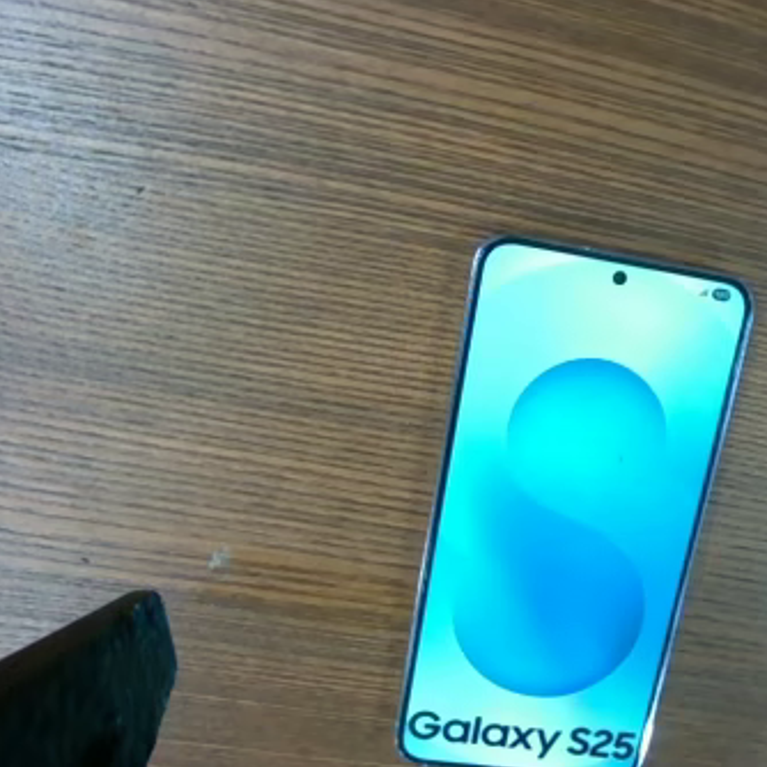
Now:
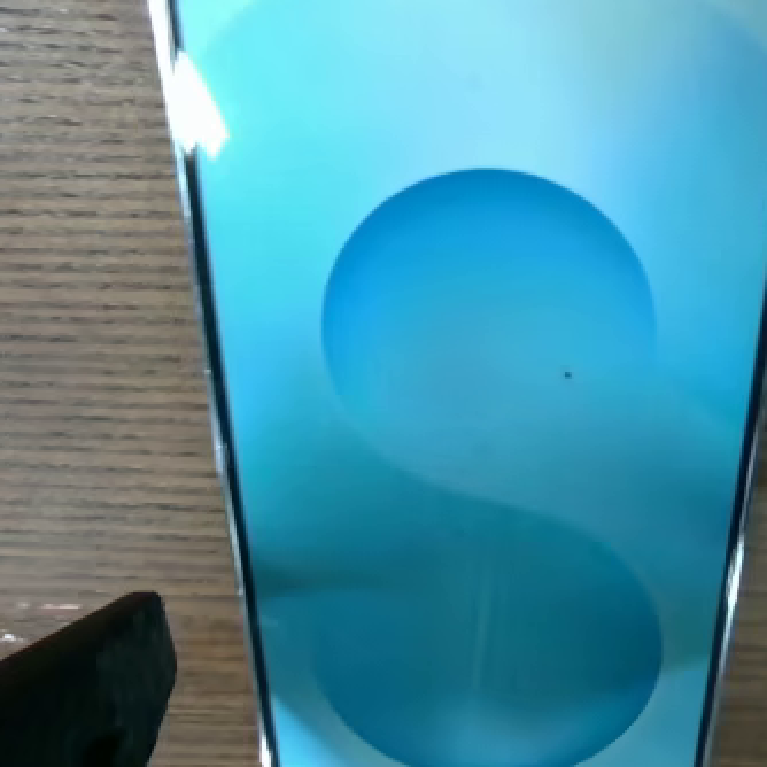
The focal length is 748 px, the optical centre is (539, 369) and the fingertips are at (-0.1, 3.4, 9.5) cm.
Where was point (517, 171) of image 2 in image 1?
[615, 362]
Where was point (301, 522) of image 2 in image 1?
[475, 523]
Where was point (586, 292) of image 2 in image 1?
[635, 421]
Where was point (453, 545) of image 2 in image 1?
[550, 543]
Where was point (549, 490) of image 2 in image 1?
[602, 518]
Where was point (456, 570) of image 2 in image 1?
[547, 559]
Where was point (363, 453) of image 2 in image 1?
[516, 488]
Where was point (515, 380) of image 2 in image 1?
[595, 458]
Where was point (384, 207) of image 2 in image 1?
[552, 369]
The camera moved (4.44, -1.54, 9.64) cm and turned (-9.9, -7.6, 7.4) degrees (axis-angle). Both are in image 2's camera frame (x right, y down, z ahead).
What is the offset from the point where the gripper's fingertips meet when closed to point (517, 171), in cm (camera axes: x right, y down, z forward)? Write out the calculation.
In image 1: (615, 362)
Lens distortion: small
Corrected for the turn = (615, 362) rotated by (9.9, 7.6, -7.4) degrees = (709, 213)
Shift in x = 709 − 517 = 192 px
Pixels from centre = 709 − 539 = 170 px
Depth = (focal length × move right − pixels from centre × move ahead) / shift = (748 × 4.44 − 170 × 9.64) / 192 = (3321.12 − 1638.8) / 192 = 1682.32 / 192 = 8.8 cm
Right of the camera = (x − centre x) × depth / focal length = (517 − 539) × 8.8 / 748 = -0.3 cm
Down from the camera = (y − centre y) × depth / focal length = (171 − 369) × 8.8 / 748 = -2.3 cm
From the fingertips = (right, down, depth) − fingertips = (-0.3, -2.3, 8.8) − (-0.1, 3.4, 9.5) = (-0.2, -5.7, -0.7) cm
Is that point where the fingertips would close? no
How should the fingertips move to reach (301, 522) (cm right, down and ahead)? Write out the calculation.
In image 1: (475, 523)
Lens distortion: small
Corrected for the turn = (475, 523) rotated by (9.9, 7.6, -7.4) degrees = (586, 392)
Shift in x = 586 − 301 = 285 px
Pixels from centre = 586 − 539 = 47 px
Depth = (focal length × move right − pixels from centre × move ahead) / shift = (748 × 4.44 − 47 × 9.64) / 285 = (3321.12 − 453.08) / 285 = 2868.04 / 285 = 10.1 cm
Right of the camera = (x − centre x) × depth / focal length = (301 − 539) × 10.1 / 748 = -3.2 cm
Down from the camera = (y − centre y) × depth / focal length = (522 − 369) × 10.1 / 748 = 2.1 cm
From the fingertips = (right, down, depth) − fingertips = (-3.2, 2.1, 10.1) − (-0.1, 3.4, 9.5) = (-3.1, -1.3, 0.6) cm
Is that point where the fingertips would close? maybe
